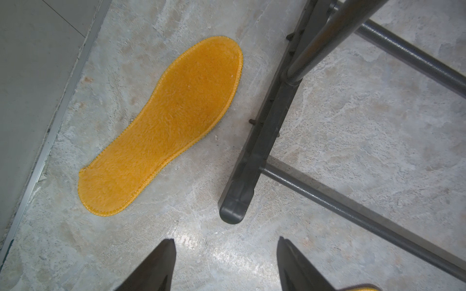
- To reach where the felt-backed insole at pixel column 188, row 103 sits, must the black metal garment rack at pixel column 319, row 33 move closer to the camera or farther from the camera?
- farther
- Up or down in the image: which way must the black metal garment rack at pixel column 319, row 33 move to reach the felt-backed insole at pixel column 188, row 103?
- down
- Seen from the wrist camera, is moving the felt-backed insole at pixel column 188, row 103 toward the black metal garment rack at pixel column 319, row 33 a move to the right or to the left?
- right
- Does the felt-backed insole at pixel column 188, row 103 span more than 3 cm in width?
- yes
